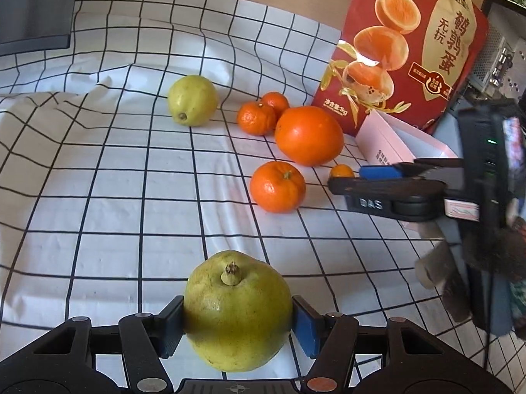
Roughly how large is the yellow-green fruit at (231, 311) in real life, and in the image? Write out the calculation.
Actual size ≈ 4.8 cm
Edge pixels: (184, 311), (291, 311)
Size in the image = 291 − 184 = 107 px
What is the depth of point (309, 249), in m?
0.241
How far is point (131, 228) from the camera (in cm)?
20.9
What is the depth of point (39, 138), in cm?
22.9
